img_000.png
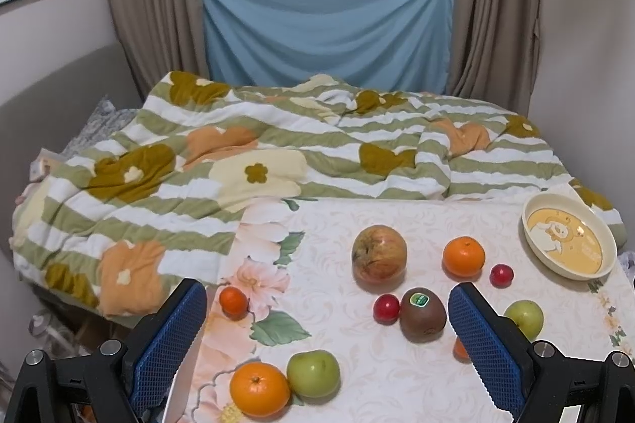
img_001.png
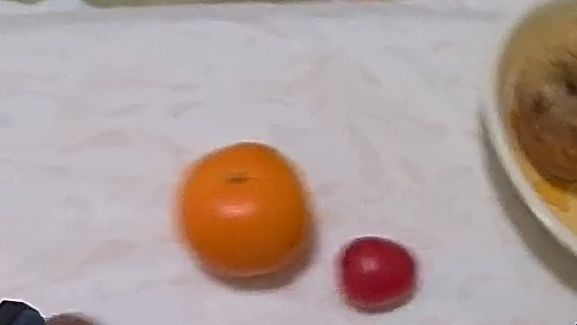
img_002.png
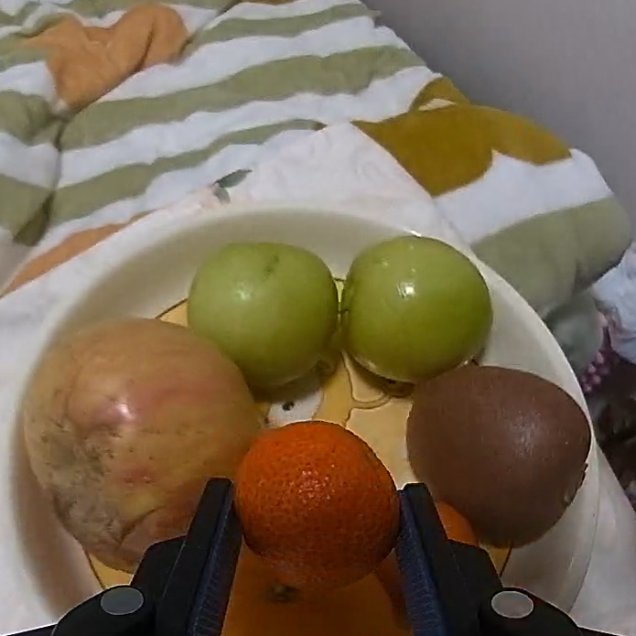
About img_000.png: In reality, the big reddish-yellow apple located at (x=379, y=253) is 2.6 in wide.
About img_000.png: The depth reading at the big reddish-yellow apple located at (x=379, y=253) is 13.8 in.
